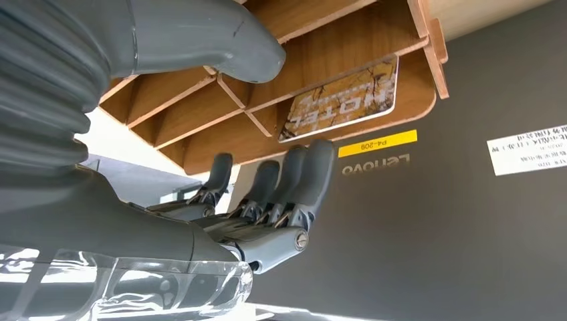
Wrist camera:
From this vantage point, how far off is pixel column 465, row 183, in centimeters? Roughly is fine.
18
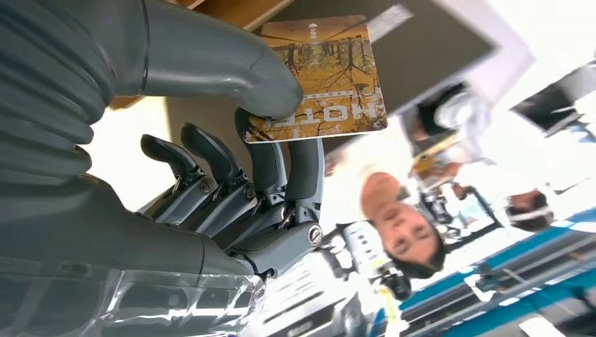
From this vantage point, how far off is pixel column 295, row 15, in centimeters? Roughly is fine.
37
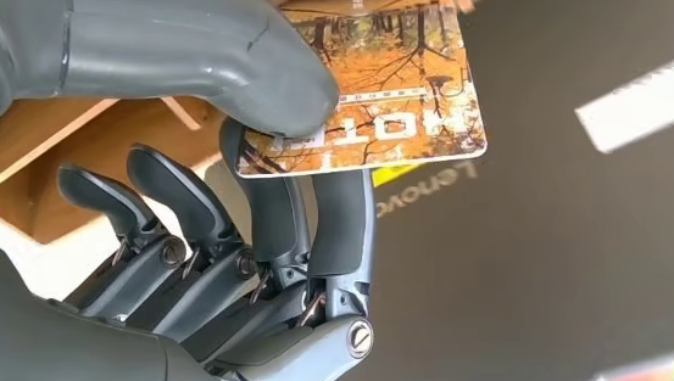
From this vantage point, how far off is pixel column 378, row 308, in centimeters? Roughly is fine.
23
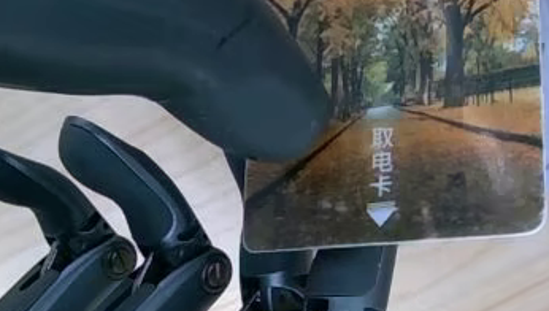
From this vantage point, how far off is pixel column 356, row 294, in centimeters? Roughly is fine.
13
